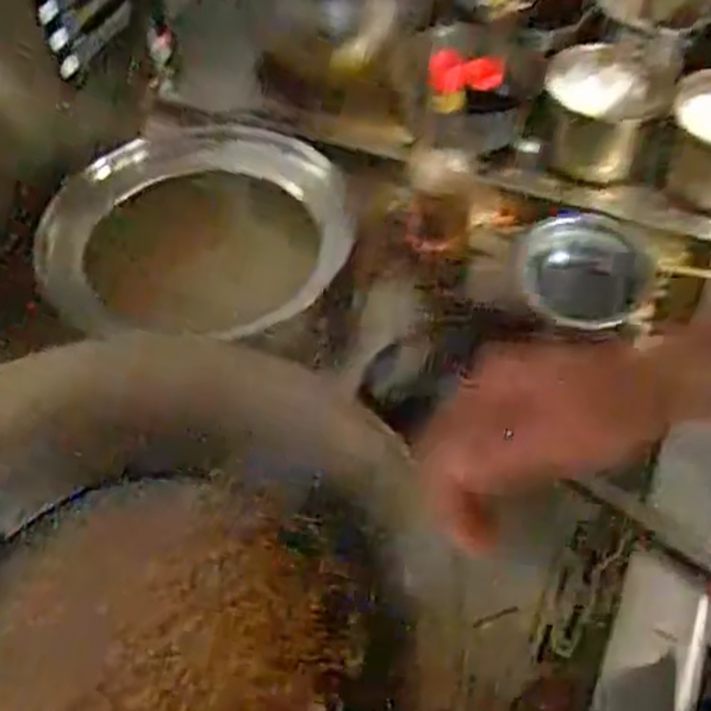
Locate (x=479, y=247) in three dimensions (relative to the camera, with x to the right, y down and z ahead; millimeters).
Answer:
(135, -114, 927)

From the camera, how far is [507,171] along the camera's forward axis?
0.90 meters

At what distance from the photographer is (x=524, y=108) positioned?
0.91 meters

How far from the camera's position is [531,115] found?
0.92m

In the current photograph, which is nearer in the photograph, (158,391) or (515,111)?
(158,391)

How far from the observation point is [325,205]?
948mm

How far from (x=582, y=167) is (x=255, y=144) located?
35.2 cm

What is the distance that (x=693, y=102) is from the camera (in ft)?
2.83

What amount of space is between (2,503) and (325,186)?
1.545 ft

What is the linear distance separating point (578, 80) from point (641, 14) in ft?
0.46

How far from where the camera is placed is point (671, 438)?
70.8cm

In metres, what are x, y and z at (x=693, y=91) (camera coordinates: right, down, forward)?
(0.346, -0.266, 0.880)

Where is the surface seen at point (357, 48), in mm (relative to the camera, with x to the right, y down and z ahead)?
(6, -350, 1038)

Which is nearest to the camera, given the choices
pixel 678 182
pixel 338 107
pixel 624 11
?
pixel 678 182

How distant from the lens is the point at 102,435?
2.194 feet

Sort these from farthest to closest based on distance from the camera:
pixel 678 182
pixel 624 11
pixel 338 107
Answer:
pixel 338 107, pixel 624 11, pixel 678 182

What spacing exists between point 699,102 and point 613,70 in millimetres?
101

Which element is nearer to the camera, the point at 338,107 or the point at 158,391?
the point at 158,391

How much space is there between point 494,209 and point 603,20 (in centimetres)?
24.0

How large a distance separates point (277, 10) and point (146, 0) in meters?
0.15

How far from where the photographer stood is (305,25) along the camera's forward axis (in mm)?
1012

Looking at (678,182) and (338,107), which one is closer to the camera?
(678,182)

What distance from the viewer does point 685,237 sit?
0.88 metres
